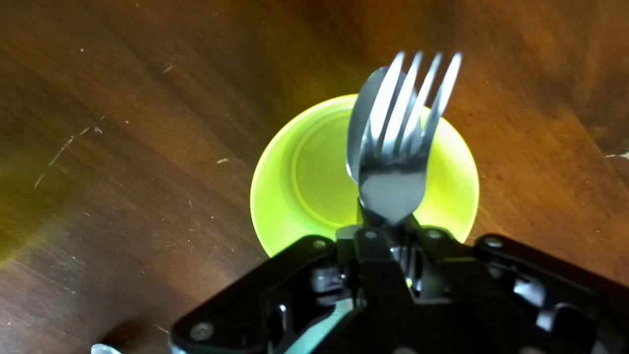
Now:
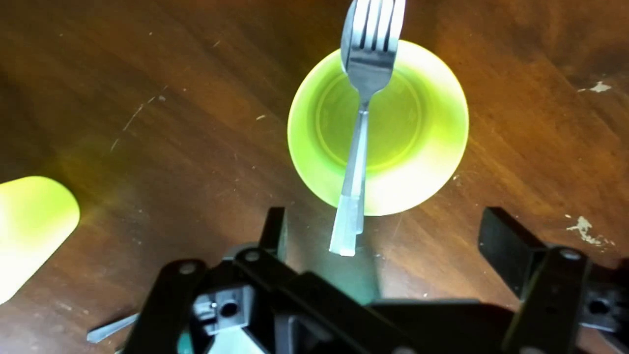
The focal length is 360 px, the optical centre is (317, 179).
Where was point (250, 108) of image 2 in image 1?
[210, 149]
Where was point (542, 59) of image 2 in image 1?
[569, 117]
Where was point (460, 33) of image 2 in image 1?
[474, 79]
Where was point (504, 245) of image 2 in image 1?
on the gripper
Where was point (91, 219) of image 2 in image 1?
[13, 262]
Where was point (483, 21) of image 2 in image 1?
[504, 67]
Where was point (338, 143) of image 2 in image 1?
[317, 198]
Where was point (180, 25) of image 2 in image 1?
[121, 43]
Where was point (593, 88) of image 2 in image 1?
[624, 155]
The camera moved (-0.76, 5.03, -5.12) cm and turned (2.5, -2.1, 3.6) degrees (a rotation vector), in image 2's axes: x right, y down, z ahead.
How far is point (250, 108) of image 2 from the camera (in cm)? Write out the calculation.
Same point in image 1: (210, 149)
Lens distortion: small
Without the rotation = (210, 149) rotated by (-2.5, 2.1, -3.6) degrees = (223, 171)
Parallax in y = 171 − 108 = 63 px
Pixels from centre = 171 − 179 = -8 px
Depth = (focal length × move down − pixels from centre × move ahead) / parallax = (360 × 5.03 − (-8) × (-5.12)) / 63 = (1810.8 − 40.96) / 63 = 1769.84 / 63 = 28.1 cm
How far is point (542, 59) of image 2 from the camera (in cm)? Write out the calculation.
Same point in image 1: (569, 117)
Lens distortion: small
Without the rotation = (569, 117) rotated by (-2.5, 2.1, -3.6) degrees = (583, 115)
Parallax in y = 115 − 59 = 56 px
Pixels from centre = 115 − 179 = -64 px
Depth = (focal length × move down − pixels from centre × move ahead) / parallax = (360 × 5.03 − (-64) × (-5.12)) / 56 = (1810.8 − 327.68) / 56 = 1483.12 / 56 = 26.5 cm
